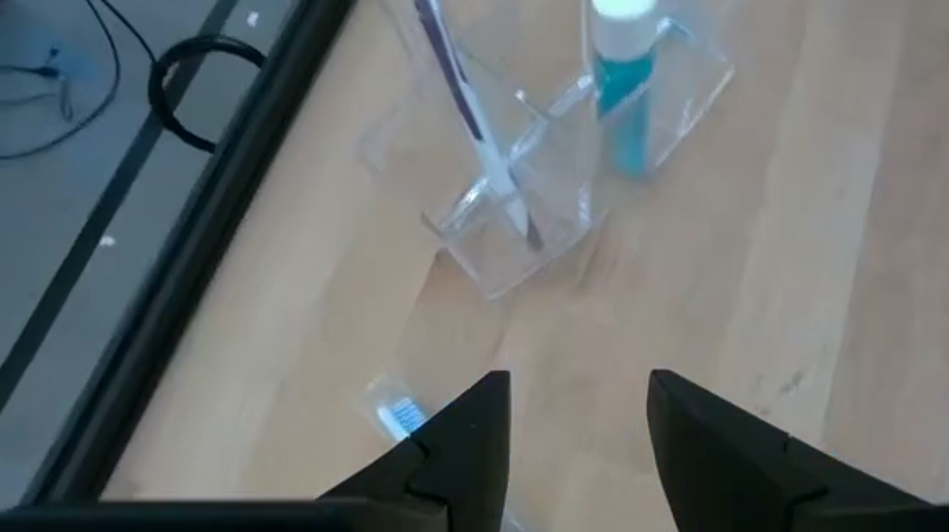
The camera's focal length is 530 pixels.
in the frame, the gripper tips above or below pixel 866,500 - Above.
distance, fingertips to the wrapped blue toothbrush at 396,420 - 14.0 centimetres.
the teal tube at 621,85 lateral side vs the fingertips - Right.
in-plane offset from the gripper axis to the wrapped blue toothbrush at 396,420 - 6.7 centimetres left, 7.3 centimetres down.
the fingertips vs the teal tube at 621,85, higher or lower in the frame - Lower.
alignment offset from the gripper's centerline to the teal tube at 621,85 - 2.4 centimetres right, 6.2 centimetres up.
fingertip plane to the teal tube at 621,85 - 11.3 centimetres.
